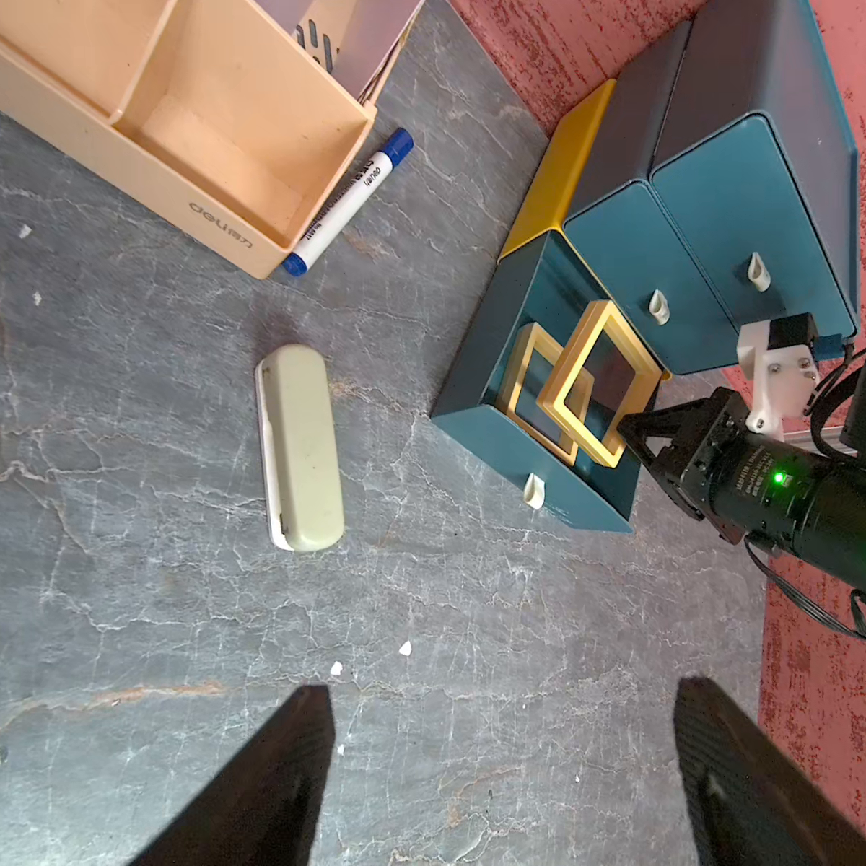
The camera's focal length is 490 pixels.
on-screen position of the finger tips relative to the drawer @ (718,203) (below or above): below
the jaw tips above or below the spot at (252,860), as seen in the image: above
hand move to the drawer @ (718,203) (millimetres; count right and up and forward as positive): (139, 68, 282)
